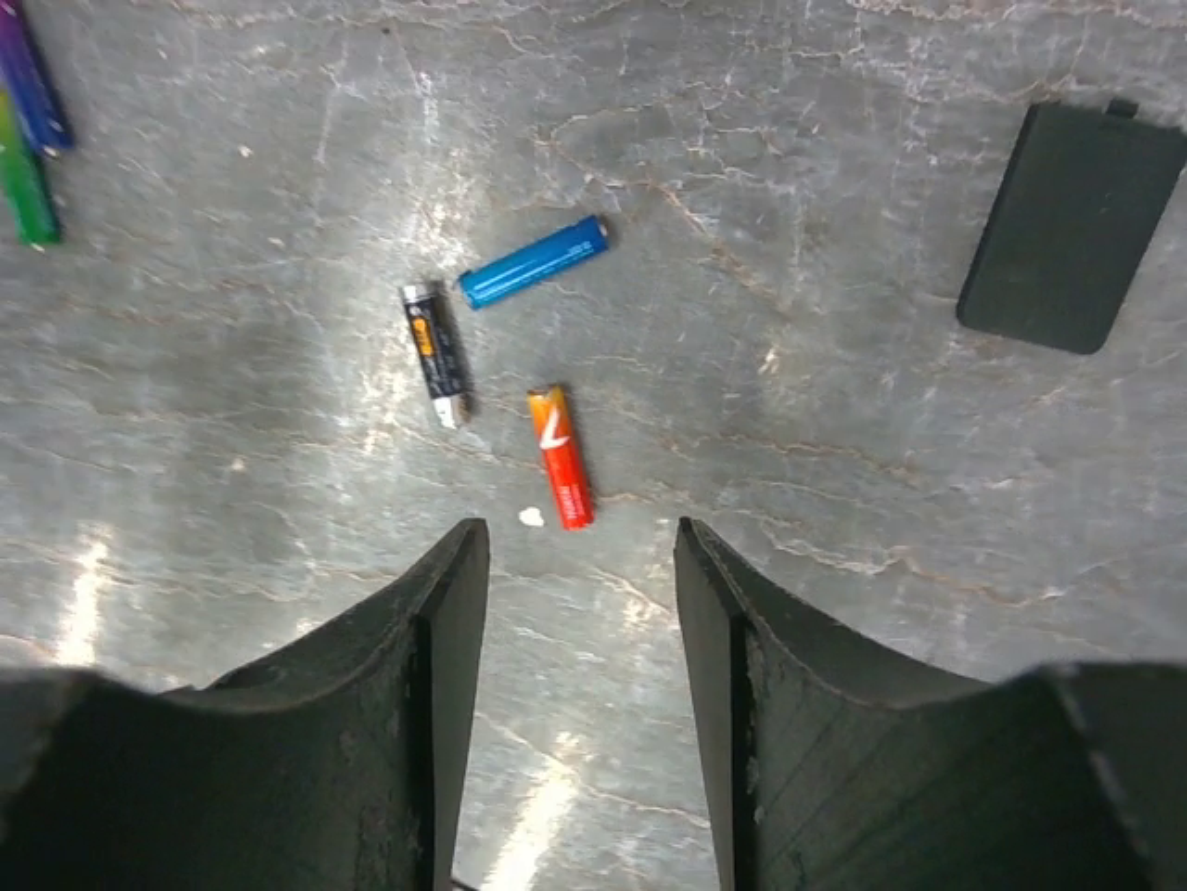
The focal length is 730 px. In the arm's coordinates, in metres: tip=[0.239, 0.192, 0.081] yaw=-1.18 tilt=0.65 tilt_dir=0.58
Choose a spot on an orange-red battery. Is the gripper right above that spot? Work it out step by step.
Orange-red battery: at (549, 413)
Where the gripper would land: (613, 449)
Error right in the picture ≈ -0.018 m
Error up in the picture ≈ 0.013 m
Picture right, in the arm's axes = (cos(yaw), sin(yaw)) = (cos(-1.18), sin(-1.18)) = (0.381, -0.925)
Picture up, in the arm's axes = (-sin(yaw), cos(yaw)) = (0.925, 0.381)
Move = error right × picture right + error up × picture up = -0.018 × (0.381, -0.925) + 0.013 × (0.925, 0.381) = (0.005, 0.022) m
New position = tip + move = (0.239, 0.192) + (0.005, 0.022) = (0.244, 0.214) m
Distance to move = √(0.005² + 0.022²) = 0.023 m
Lined up (within 0.02 m)? 0.023 ≥ 0.02, so no
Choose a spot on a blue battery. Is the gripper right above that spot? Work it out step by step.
Blue battery: at (579, 242)
Where the gripper would land: (613, 449)
Error right in the picture ≈ -0.008 m
Error up in the picture ≈ 0.060 m
Picture right, in the arm's axes = (cos(yaw), sin(yaw)) = (cos(-1.18), sin(-1.18)) = (0.381, -0.925)
Picture up, in the arm's axes = (-sin(yaw), cos(yaw)) = (0.925, 0.381)
Move = error right × picture right + error up × picture up = -0.008 × (0.381, -0.925) + 0.060 × (0.925, 0.381) = (0.052, 0.030) m
New position = tip + move = (0.239, 0.192) + (0.052, 0.030) = (0.291, 0.222) m
Distance to move = √(0.052² + 0.030²) = 0.060 m
Lined up (within 0.02 m)? 0.060 ≥ 0.02, so no
